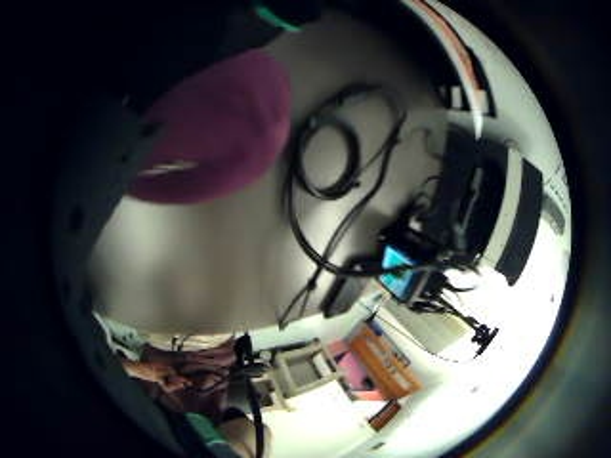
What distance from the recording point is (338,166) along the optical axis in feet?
0.487

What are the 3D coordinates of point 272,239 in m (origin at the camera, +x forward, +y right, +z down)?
(0.150, -0.040, 0.020)

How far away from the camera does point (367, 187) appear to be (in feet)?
0.598

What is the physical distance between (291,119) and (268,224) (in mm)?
100

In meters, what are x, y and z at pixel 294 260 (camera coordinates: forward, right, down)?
(0.177, -0.019, 0.050)

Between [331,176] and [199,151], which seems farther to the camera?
[331,176]

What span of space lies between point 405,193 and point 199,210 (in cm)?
30.1

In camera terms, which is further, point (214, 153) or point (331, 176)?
point (331, 176)

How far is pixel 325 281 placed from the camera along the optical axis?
230 mm

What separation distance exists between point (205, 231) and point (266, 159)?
0.086m

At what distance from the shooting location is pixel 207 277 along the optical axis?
0.132 meters

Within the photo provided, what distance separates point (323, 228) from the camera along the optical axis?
0.177 meters

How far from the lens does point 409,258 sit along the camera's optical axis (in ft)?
0.618

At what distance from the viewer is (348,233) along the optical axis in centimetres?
20.3

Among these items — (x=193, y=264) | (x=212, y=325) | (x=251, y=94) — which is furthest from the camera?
(x=212, y=325)

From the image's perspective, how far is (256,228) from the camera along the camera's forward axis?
0.449 feet

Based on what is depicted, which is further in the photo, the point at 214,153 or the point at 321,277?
the point at 321,277

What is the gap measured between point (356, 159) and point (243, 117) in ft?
0.385

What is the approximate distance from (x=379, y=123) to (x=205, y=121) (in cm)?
18.4

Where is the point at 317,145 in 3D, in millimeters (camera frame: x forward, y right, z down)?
(129, 7, -72)

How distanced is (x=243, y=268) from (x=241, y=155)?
11.7 centimetres

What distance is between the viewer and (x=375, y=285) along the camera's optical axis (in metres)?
0.329

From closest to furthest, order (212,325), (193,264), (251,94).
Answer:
(251,94) → (193,264) → (212,325)
